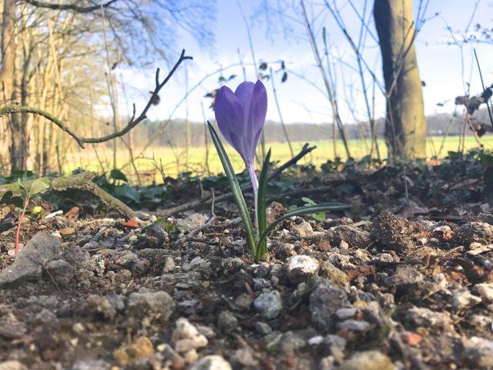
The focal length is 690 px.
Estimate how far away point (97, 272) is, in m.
0.39
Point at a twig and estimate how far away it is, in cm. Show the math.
Location: (245, 188)
Opposite edges: (160, 216), (316, 146)
Size in the image = sqrt((316 - 160)^2 + (216 - 146)^2) = 171 px
Real size ≈ 14.4 cm
Distance from the camera = focal length * real size / size in the image = 690 * 14.4 / 171 = 58.1 cm
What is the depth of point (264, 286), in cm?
35.5
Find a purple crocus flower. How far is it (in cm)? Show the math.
Location: (242, 121)
Opposite edges: (240, 84), (256, 204)
Size in the image = sqrt((256 - 240)^2 + (204 - 84)^2) = 121 px
Real size ≈ 6.8 cm
Distance from the camera = focal length * real size / size in the image = 690 * 6.8 / 121 = 38.8 cm
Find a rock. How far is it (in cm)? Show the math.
Location: (326, 305)
Opposite edges: (317, 328), (333, 286)
Size in the image = sqrt((333 - 317)^2 + (328 - 286)^2) = 45 px
Real size ≈ 2.1 cm
Distance from the camera = focal length * real size / size in the image = 690 * 2.1 / 45 = 32.2 cm
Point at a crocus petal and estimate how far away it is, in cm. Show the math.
Location: (256, 114)
Opposite edges: (252, 158), (260, 81)
Size in the image = sqrt((260 - 252)^2 + (158 - 81)^2) = 77 px
Real size ≈ 4.3 cm
Distance from the camera = focal length * real size / size in the image = 690 * 4.3 / 77 = 38.5 cm
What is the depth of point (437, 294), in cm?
34.8
